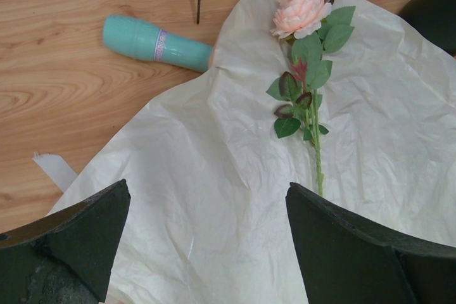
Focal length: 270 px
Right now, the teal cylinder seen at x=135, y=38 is 23.3 centimeters from the gripper tips.
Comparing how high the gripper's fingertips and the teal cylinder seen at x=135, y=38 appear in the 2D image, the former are lower.
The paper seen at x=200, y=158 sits 15.9 centimeters from the gripper's fingertips.
